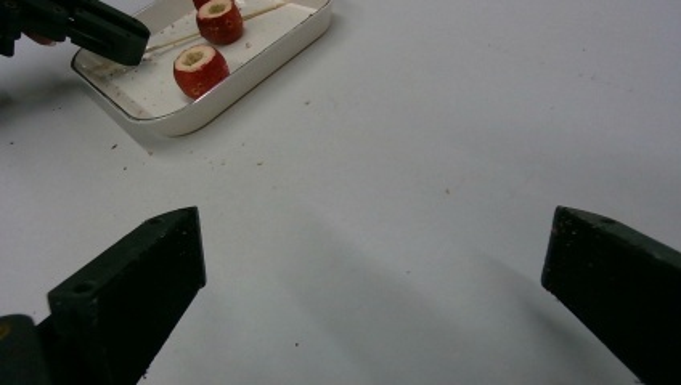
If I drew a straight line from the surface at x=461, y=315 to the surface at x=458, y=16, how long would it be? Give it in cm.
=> 17.5 centimetres
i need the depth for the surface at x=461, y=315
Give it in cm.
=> 10.8 centimetres
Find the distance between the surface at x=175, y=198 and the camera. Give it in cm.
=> 16.6 centimetres
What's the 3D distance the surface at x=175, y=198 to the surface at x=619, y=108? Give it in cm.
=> 19.7 centimetres
